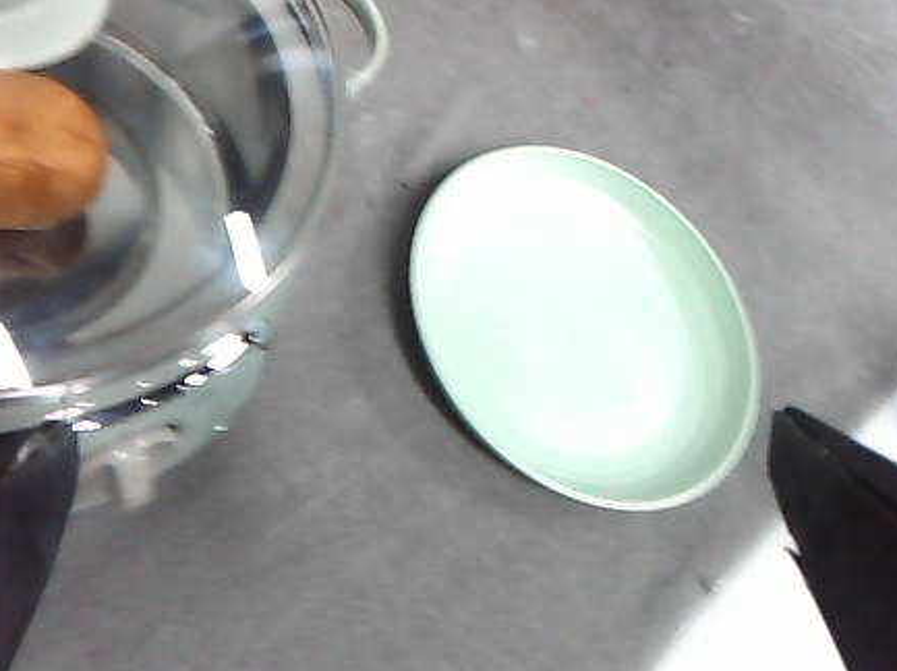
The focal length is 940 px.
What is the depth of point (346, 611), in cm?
39.0
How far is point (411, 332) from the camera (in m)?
0.471
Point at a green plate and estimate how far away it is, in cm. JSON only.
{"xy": [583, 317], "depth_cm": 51.4}
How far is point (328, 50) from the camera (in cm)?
36.1
